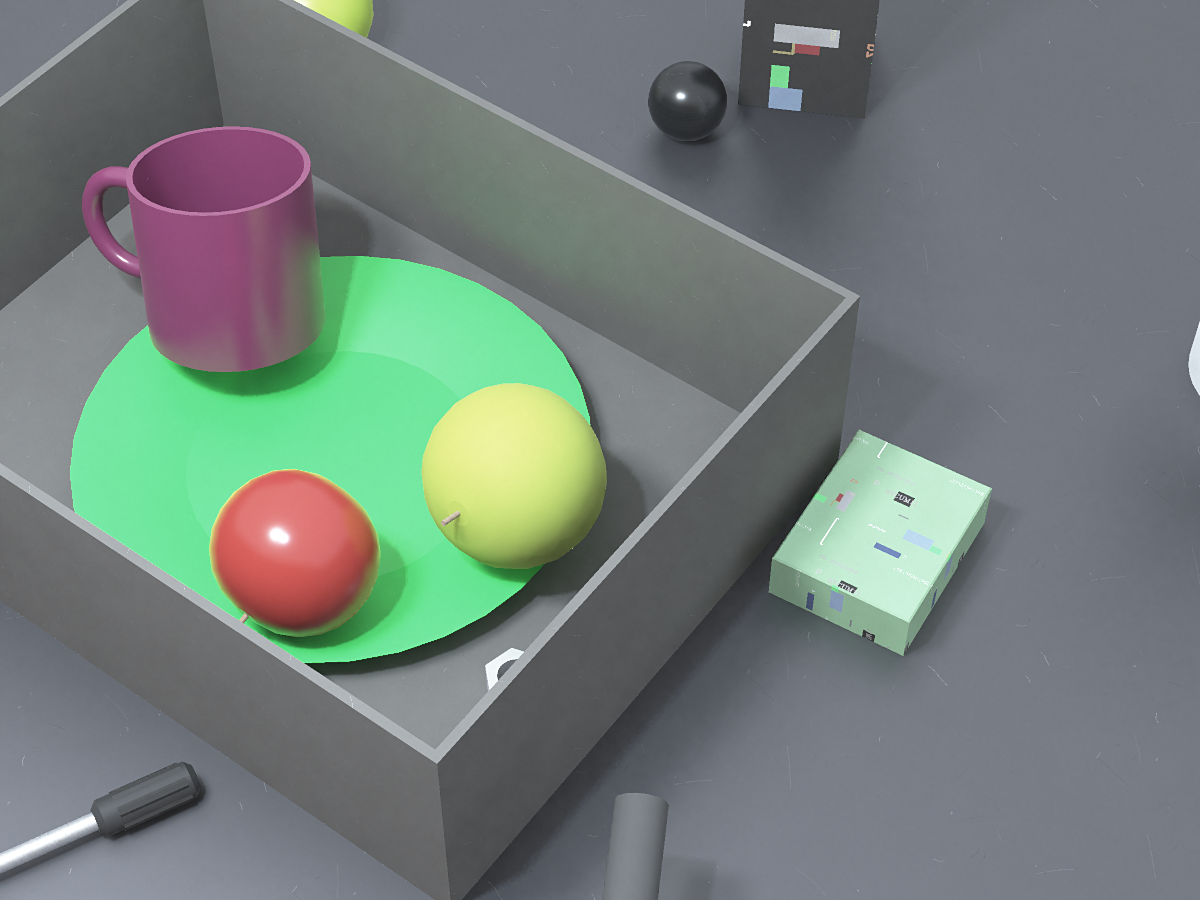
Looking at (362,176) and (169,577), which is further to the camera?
(362,176)

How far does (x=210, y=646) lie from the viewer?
3.153 ft

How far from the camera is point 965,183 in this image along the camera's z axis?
49.57 inches

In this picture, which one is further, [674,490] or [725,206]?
[725,206]

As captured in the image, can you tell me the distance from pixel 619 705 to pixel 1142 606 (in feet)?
0.821

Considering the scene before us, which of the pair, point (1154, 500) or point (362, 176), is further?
point (362, 176)

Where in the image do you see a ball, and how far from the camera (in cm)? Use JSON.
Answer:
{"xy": [687, 101], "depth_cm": 124.6}

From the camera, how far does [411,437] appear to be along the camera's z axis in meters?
1.140

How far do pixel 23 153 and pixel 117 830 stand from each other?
1.150 ft

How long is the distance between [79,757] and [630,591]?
0.852ft

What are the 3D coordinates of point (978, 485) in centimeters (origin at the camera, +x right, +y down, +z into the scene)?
(17.7, 1.7, 109.5)

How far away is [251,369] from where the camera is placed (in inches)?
44.02

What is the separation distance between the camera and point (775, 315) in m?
1.086

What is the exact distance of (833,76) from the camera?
1.269m

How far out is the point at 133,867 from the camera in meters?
1.001

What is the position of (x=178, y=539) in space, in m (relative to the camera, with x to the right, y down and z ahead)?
(-0.197, 0.042, 1.096)

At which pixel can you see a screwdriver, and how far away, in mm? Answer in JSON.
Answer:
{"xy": [115, 812], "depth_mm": 1000}

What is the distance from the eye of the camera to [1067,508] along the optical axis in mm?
1123

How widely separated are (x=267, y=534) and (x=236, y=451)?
0.137 m
